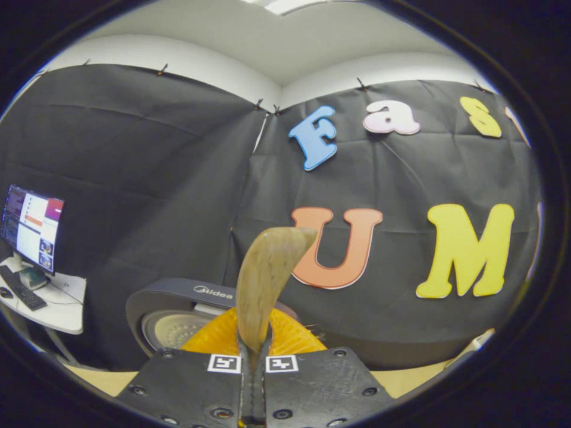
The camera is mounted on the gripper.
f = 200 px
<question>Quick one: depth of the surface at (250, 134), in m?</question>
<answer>1.108 metres.</answer>
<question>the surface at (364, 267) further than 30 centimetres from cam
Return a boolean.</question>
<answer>True</answer>
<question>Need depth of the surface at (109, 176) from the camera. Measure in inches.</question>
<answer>28.6 inches.</answer>
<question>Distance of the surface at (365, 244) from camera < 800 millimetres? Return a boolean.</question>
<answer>True</answer>
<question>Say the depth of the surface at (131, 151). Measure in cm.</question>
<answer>78.8 centimetres.</answer>
